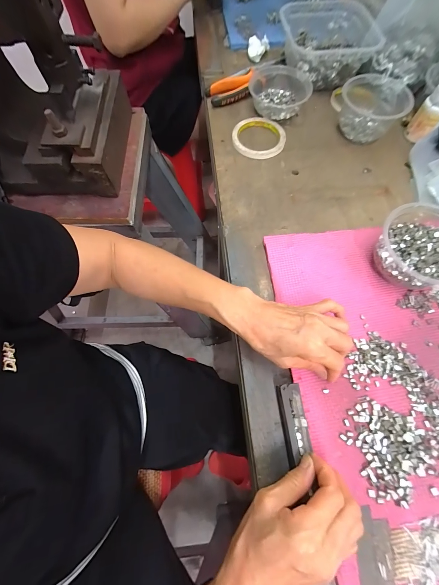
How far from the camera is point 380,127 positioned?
1.547 ft

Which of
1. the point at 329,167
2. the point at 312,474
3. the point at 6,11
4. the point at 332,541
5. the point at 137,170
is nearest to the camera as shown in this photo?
the point at 332,541

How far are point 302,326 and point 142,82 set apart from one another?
2.667 feet

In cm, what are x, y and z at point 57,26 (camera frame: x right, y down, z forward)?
(-21.6, -35.4, 33.6)

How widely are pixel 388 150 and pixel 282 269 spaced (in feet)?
1.091

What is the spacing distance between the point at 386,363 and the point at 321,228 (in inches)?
8.56

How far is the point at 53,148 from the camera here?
38.8 centimetres

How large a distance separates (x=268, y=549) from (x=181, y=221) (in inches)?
35.12

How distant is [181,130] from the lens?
0.772 meters

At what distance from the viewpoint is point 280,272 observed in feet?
1.190

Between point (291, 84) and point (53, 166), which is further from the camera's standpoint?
point (291, 84)

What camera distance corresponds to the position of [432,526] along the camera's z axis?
0.257 meters

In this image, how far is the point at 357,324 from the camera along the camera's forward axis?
335 millimetres

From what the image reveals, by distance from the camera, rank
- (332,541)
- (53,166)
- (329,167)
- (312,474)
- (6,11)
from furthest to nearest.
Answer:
(329,167), (53,166), (6,11), (312,474), (332,541)

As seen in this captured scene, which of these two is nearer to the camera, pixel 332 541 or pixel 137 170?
pixel 332 541

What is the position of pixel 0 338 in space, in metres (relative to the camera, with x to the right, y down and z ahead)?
(-0.165, 0.035, 0.191)

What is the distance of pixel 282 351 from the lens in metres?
0.266

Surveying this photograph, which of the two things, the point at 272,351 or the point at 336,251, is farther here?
the point at 336,251

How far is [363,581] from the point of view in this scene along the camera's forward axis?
9.55 inches

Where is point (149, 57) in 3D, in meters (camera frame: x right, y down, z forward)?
(-0.180, -0.606, 0.652)

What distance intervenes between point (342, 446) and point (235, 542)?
0.148 meters

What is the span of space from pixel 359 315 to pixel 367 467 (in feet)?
0.569

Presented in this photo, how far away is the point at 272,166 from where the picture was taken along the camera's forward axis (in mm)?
452
